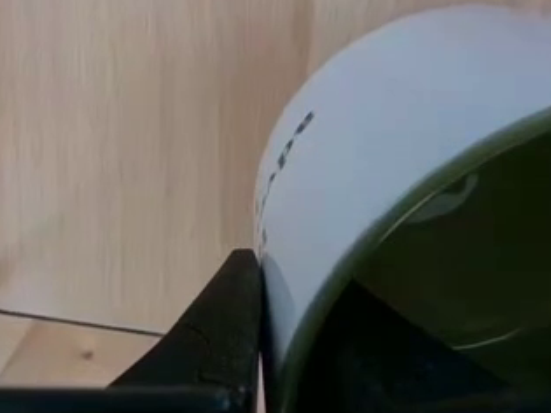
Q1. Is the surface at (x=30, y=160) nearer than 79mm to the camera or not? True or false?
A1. False.

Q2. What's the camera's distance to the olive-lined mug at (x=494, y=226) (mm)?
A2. 145

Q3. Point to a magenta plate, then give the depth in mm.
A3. Magenta plate not found.

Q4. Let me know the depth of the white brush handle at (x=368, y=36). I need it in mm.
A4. Not in this picture.

